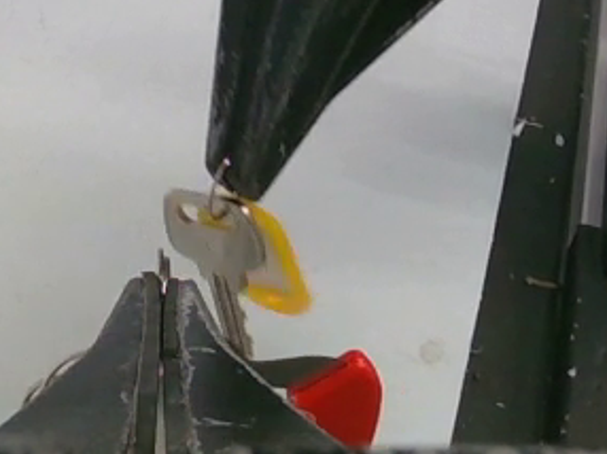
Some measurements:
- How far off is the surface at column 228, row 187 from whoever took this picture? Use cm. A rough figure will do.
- About 18 cm.
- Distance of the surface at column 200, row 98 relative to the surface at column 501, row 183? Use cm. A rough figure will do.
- About 18 cm.
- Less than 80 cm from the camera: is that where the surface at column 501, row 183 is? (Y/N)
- Y.
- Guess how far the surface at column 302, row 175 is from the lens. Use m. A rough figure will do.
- About 0.46 m.
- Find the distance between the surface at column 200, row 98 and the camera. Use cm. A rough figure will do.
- About 49 cm.
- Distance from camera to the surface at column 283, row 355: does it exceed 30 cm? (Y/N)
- Y.
